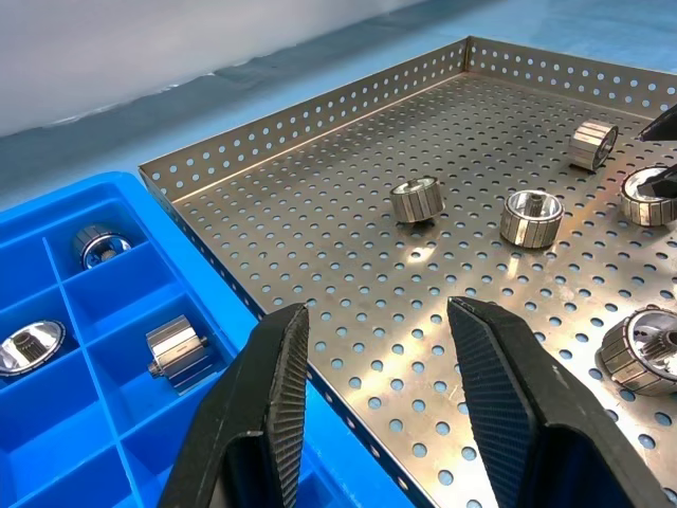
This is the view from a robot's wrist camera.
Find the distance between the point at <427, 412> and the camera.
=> Around 213 millimetres.
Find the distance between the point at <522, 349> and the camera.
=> Around 76 millimetres.
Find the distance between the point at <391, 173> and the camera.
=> Around 380 millimetres.
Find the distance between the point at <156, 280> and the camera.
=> Around 280 millimetres.
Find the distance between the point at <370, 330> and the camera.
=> Around 254 millimetres.
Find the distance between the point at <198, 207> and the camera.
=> Around 371 millimetres.
